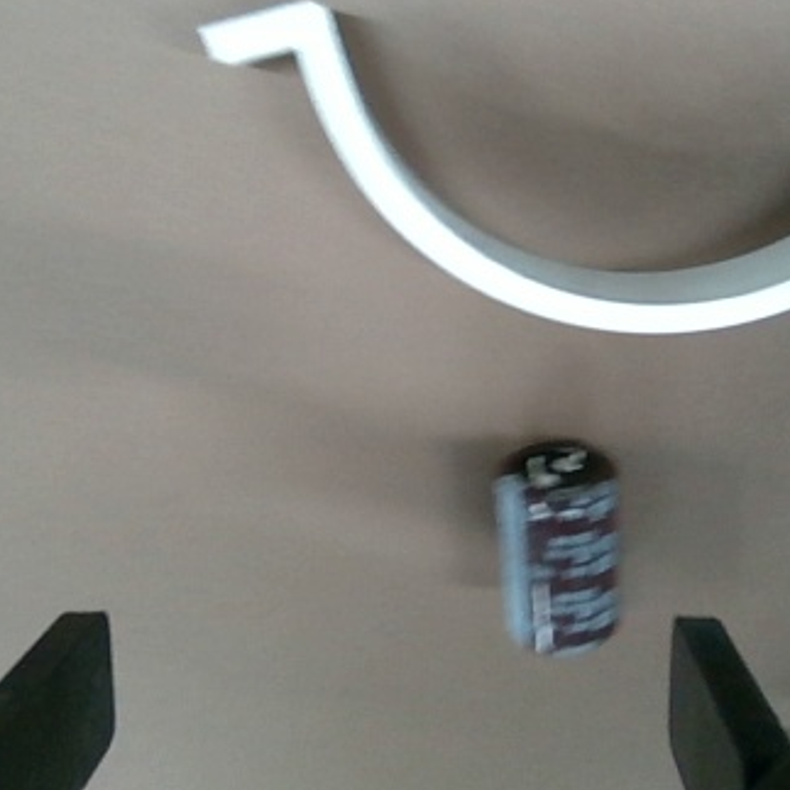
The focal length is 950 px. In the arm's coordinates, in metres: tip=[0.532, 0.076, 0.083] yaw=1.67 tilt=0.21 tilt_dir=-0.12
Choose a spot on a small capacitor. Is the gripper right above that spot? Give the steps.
Small capacitor: pixel (563, 551)
Where the gripper would land: (426, 442)
Offset right in the picture ≈ 0.036 m
Offset up in the picture ≈ -0.017 m
Picture right, in the arm's axes = (cos(yaw), sin(yaw)) = (cos(1.67), sin(1.67)) = (-0.099, 0.995)
Picture up, in the arm's axes = (-sin(yaw), cos(yaw)) = (-0.995, -0.099)
Move = offset right × picture right + offset up × picture up = 0.036 × (-0.099, 0.995) + (-0.017) × (-0.995, -0.099) = (0.013, 0.038) m
Target = tip + move = (0.532, 0.076) + (0.013, 0.038) = (0.545, 0.114) m
Length of the move = √(0.013² + 0.038²) = 0.040 m
Lined up (within 0.02 m)? 0.040 ≥ 0.02, so no
